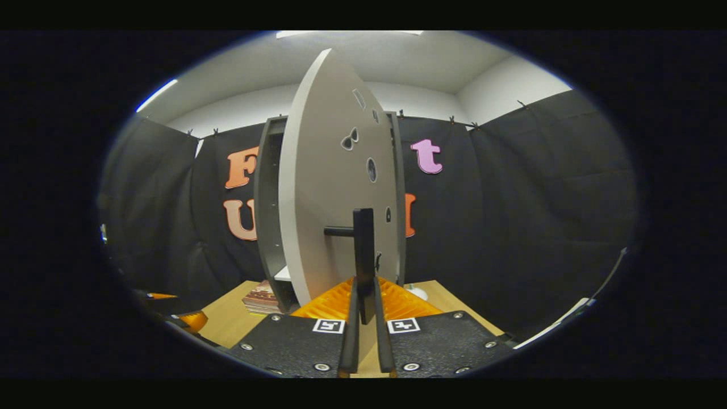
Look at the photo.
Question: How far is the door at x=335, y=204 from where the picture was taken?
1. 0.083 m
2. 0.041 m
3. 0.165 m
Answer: 3

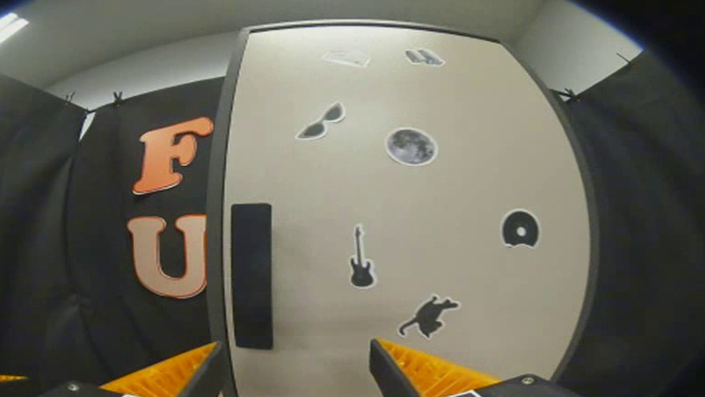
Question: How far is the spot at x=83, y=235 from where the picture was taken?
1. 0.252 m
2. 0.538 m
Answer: 2

